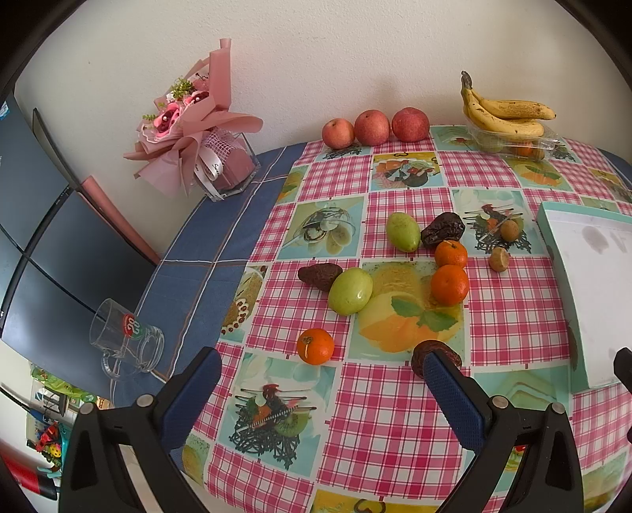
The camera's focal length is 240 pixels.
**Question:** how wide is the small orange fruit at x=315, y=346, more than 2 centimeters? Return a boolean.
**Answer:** true

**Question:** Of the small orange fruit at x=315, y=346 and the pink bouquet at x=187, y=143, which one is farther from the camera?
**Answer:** the pink bouquet

